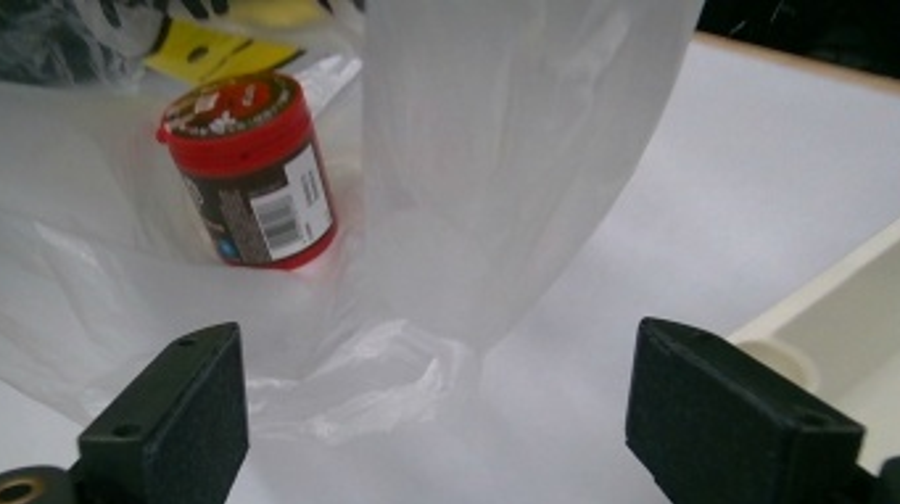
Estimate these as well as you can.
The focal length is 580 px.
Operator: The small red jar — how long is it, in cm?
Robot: approx. 8.9 centimeters
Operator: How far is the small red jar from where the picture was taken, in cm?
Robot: approx. 25.0 centimeters
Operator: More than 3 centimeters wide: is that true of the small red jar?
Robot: yes
